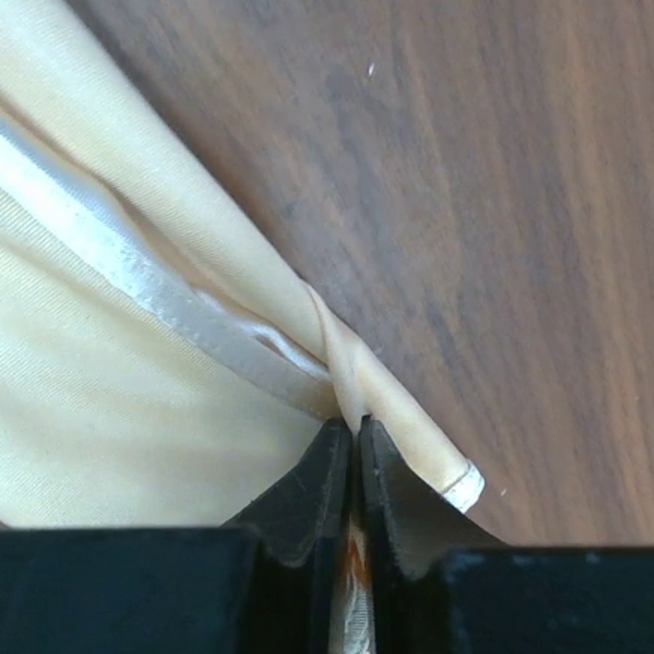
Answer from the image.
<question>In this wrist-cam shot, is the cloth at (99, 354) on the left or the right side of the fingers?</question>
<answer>Hmm, left.</answer>
